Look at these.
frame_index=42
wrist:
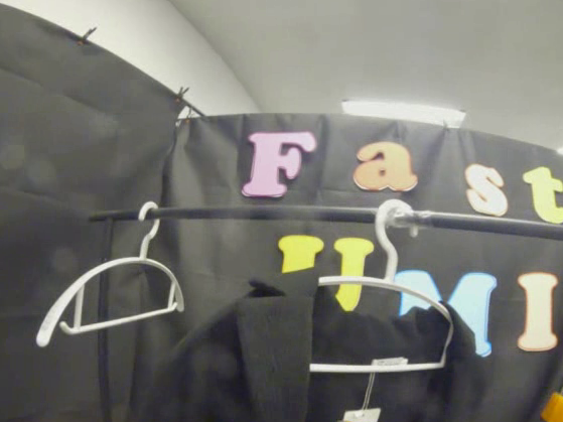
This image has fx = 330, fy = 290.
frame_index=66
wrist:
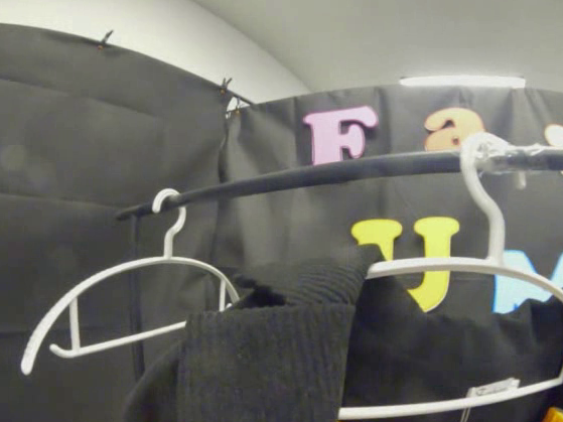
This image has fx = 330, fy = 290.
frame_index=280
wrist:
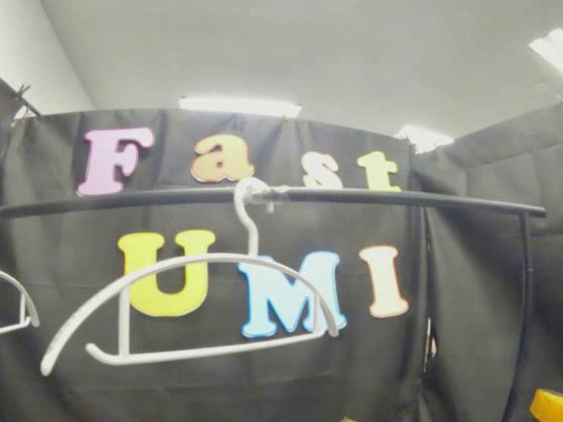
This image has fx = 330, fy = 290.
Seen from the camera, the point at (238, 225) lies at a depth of 1.18 metres.
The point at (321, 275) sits 1.15 metres from the camera.
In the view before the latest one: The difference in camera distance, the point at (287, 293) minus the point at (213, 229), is -1.11 metres.
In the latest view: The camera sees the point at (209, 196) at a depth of 0.41 metres.
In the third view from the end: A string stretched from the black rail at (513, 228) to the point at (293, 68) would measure 3.52 metres.
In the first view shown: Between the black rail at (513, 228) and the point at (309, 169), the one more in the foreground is the black rail at (513, 228).
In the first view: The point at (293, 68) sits 3.28 metres from the camera.
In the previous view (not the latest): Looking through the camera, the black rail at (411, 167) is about 0.22 metres away.
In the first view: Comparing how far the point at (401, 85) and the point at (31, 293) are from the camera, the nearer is the point at (31, 293).
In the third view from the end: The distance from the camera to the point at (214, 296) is 1.11 metres.
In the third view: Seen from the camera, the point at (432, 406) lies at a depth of 1.00 metres.
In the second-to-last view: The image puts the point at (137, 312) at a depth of 0.44 metres.
